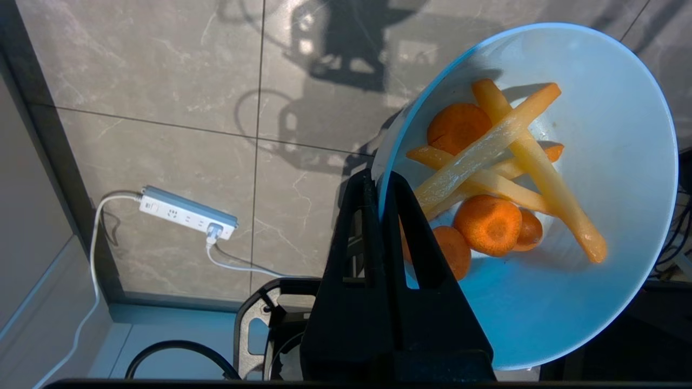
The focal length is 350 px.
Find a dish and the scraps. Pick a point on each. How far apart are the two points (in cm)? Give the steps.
Dish: at (611, 97), depth ≈ 13.8 cm
Scraps: at (489, 224), depth ≈ 15.6 cm
Gap in the image plane ≈ 6.6 cm
Depth gap = 15.6 - 13.8 = 1.8 cm
Straight-line distance = √(gap in the image plane² + depth gap²) = √(6.6² + 1.8²) = 6.8 cm
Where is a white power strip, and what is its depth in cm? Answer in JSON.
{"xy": [186, 213], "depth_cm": 79.4}
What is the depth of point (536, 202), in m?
0.16
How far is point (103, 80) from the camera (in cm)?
61.5
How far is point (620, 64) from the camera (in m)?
0.12
